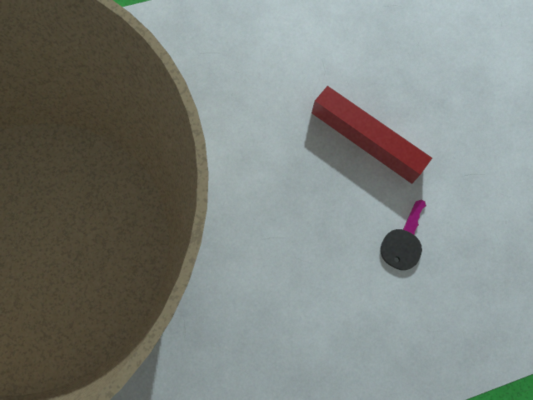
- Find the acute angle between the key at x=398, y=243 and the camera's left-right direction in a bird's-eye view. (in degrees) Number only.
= 62
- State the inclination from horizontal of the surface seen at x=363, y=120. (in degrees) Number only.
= 0
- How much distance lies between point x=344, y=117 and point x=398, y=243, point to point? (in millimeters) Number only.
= 96
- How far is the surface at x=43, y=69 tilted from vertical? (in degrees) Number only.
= 15
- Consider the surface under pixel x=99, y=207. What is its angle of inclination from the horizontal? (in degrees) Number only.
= 0
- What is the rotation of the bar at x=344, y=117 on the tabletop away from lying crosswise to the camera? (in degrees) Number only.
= 38
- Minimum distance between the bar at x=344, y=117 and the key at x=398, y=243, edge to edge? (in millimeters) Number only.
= 13
